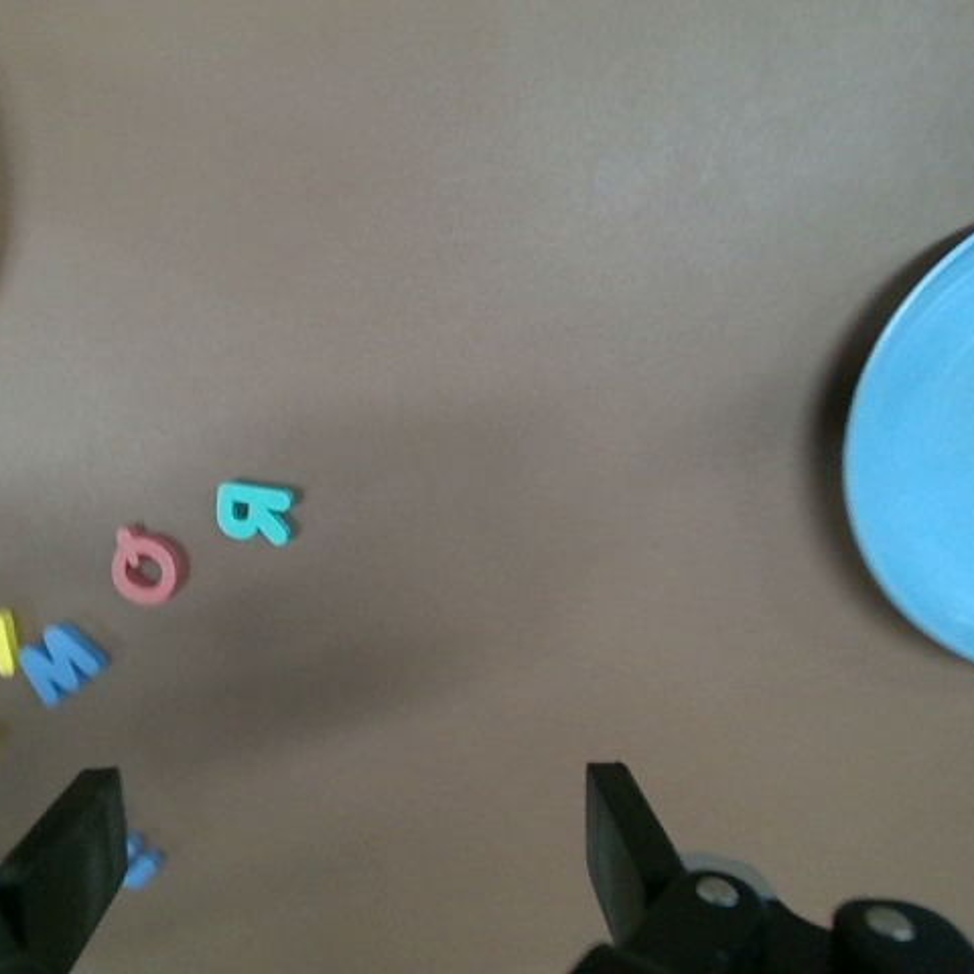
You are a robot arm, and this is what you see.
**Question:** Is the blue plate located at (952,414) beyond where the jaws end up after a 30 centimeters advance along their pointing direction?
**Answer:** no

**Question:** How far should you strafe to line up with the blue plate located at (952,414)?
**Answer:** 9.2 inches to the right

